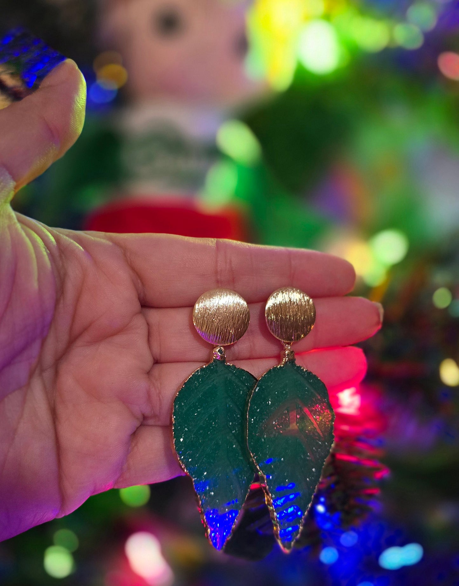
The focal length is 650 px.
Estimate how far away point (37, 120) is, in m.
0.18
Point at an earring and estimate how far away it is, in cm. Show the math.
Pixel: (289, 420)
Opposite edges: (289, 549), (291, 287)
Size in the image = sqrt((291 - 289)^2 + (549 - 287)^2) = 262 px
True size ≈ 8.1 cm
Depth = focal length * true size / size in the image = 650 * 8.1 / 262 = 20.1 cm
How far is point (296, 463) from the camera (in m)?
0.20
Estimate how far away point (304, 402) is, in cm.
20.6
